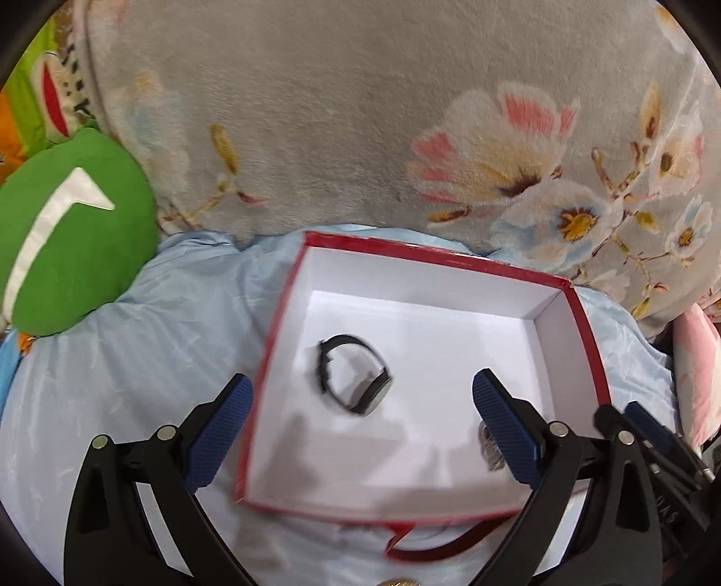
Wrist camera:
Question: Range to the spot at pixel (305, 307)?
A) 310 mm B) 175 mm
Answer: A)

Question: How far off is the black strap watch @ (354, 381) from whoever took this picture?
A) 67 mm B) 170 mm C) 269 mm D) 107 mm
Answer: C)

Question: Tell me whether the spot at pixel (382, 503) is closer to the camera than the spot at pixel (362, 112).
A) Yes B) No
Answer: A)

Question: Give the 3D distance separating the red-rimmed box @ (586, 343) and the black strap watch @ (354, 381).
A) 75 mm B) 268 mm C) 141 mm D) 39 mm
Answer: B)

